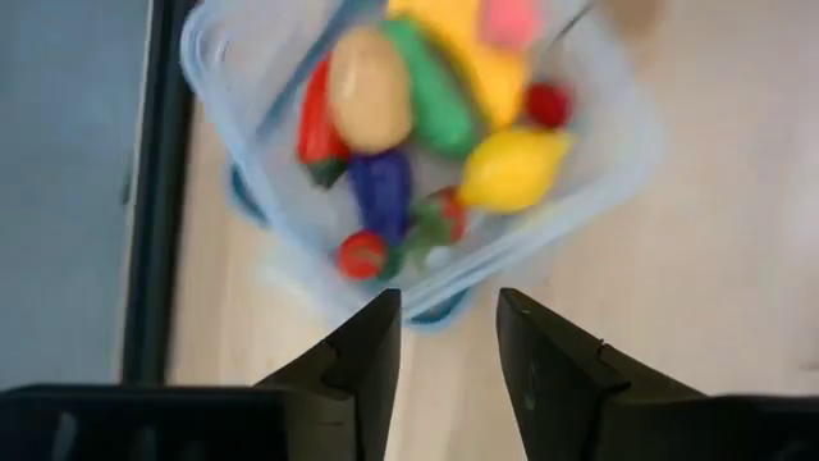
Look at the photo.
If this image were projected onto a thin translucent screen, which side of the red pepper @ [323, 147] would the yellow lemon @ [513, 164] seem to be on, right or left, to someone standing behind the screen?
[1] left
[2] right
[1]

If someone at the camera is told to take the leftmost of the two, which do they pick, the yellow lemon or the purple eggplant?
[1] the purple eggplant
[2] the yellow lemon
[1]

